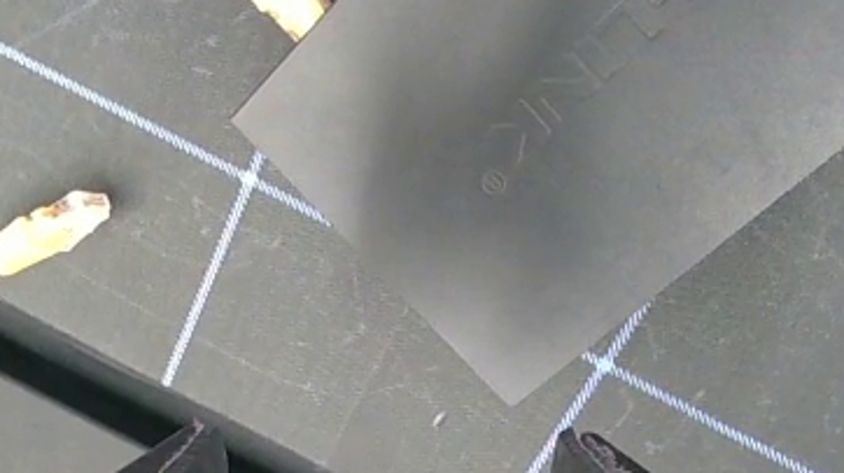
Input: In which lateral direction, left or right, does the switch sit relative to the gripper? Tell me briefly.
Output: Right for the switch.
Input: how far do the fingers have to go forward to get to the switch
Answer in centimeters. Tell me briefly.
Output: 8.9 centimetres from the fingertips.
